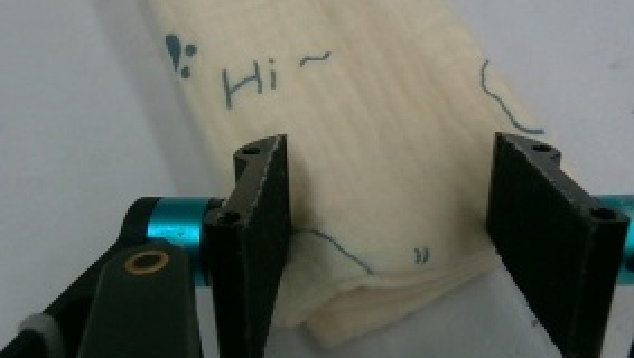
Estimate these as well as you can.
Out of the spot at (558, 101) and the spot at (113, 285), the one further from the camera is the spot at (558, 101).
Out of the spot at (99, 251) and the spot at (437, 285), closest to the camera is the spot at (437, 285).
Looking at the spot at (265, 23) and the spot at (583, 309), the camera sits closer to the spot at (583, 309).
In camera coordinates, the spot at (576, 253) has a depth of 0.065 m.
